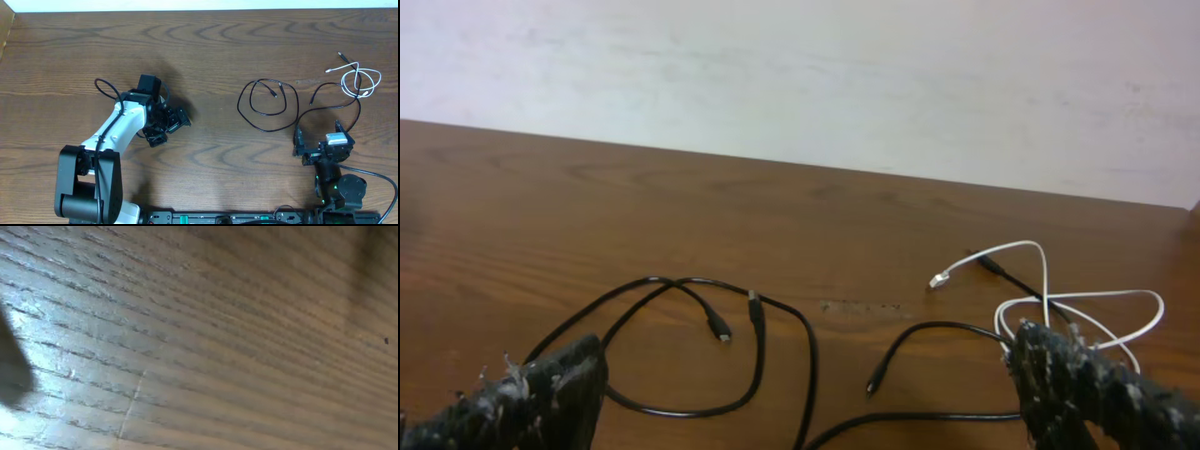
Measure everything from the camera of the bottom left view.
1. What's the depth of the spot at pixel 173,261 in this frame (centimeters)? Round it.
10
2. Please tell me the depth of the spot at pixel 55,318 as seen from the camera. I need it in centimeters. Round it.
10
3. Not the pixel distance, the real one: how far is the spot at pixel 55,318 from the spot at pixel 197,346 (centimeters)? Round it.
4
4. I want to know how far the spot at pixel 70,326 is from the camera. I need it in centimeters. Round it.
10
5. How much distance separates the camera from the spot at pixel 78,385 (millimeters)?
109
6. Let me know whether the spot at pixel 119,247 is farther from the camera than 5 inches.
No.
